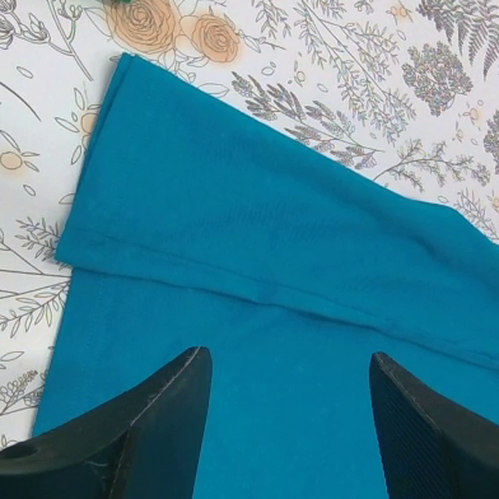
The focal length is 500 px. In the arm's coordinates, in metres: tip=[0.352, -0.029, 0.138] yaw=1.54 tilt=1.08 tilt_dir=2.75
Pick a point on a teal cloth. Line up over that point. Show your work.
Teal cloth: at (214, 234)
Going straight down, the gripper lands at: (156, 353)
Offset right in the picture ≈ 0.028 m
Offset up in the picture ≈ 0.063 m
Picture right, in the arm's axes = (cos(yaw), sin(yaw)) = (cos(1.54), sin(1.54)) = (0.031, 1.000)
Picture up, in the arm's axes = (-sin(yaw), cos(yaw)) = (-1.000, 0.031)
Move = offset right · picture right + offset up · picture up = 0.028 · (0.031, 1.000) + 0.063 · (-1.000, 0.031) = (-0.062, 0.030) m
Goal = tip + move = (0.352, -0.029) + (-0.062, 0.030) = (0.290, 0.001) m
Length of the move = √((-0.062)² + 0.030²) = 0.069 m
Already lined up (within 0.02 m)? 0.069 ≥ 0.02, so no
